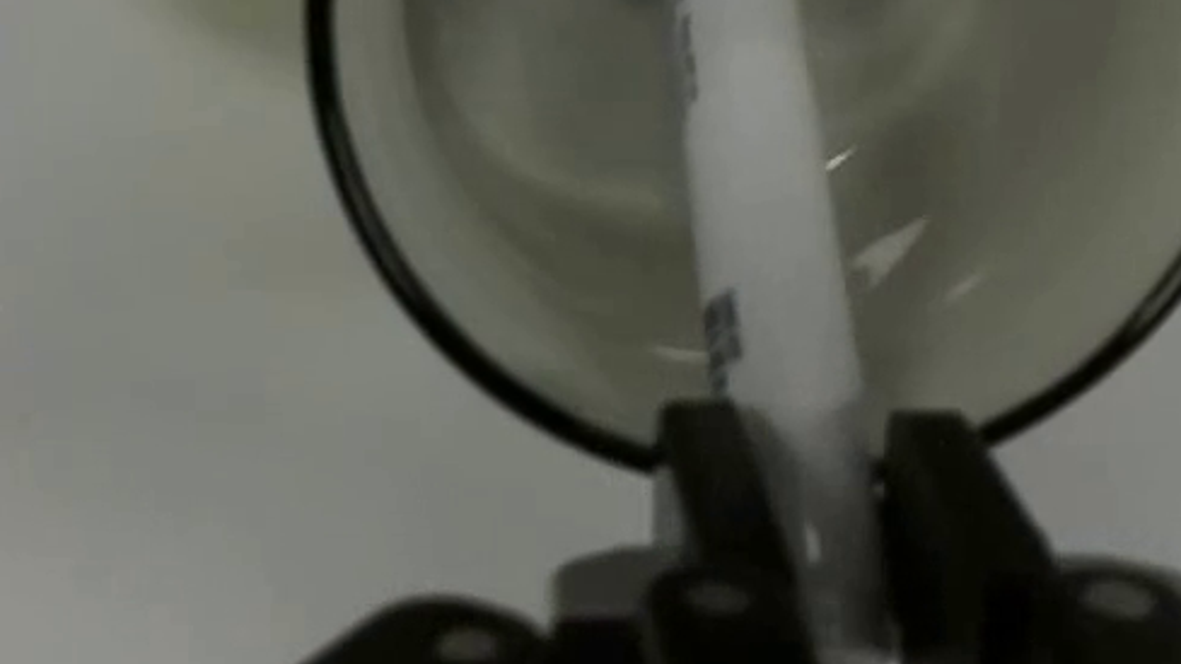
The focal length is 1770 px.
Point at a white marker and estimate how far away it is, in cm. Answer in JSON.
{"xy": [764, 119], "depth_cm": 19.1}
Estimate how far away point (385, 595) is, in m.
0.28
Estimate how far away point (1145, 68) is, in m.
0.19
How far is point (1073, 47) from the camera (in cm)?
20.9
